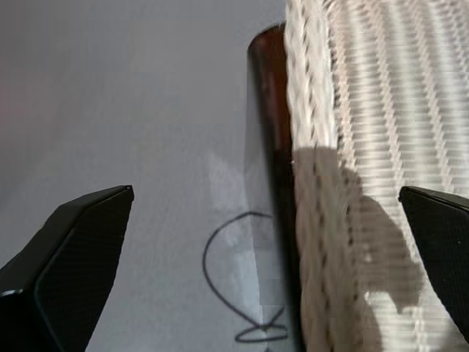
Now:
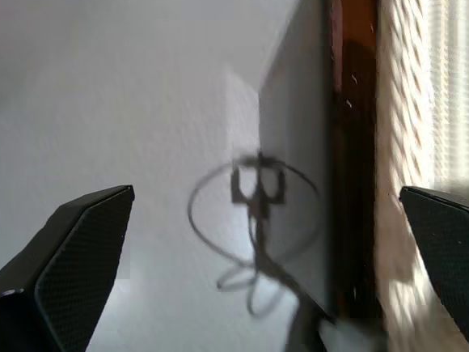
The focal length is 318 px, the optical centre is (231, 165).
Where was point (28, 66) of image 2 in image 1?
[7, 170]
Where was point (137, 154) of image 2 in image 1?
hidden
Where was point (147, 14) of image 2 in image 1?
[117, 106]
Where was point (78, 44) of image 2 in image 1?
[54, 143]
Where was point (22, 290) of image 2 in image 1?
on the gripper
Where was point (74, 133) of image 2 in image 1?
hidden
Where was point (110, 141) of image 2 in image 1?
hidden
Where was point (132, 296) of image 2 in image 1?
out of view
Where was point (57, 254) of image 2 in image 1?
on the gripper
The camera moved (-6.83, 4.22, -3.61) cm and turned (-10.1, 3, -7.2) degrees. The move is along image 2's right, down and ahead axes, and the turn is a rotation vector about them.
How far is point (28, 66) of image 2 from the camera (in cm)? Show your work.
Same point in image 1: (7, 170)
Lens distortion: small
With the camera's turn undone = (7, 170) rotated by (10.1, -3, 7.2) degrees = (-19, 81)
Shift in x = -19 - 28 = -47 px
Pixels from centre = -19 - 231 = -250 px
Depth = (focal length * move right - pixels from centre * move ahead) / shift = (318 * (-6.83) - (-250) * (-3.61)) / (-47) = (-2171.94 - 902.5) / (-47) = -3074.44 / (-47) = 65.4 cm
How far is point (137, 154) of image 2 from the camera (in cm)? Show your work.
Same point in image 1: hidden, so can't triangulate
Depth ~ 59.2 cm
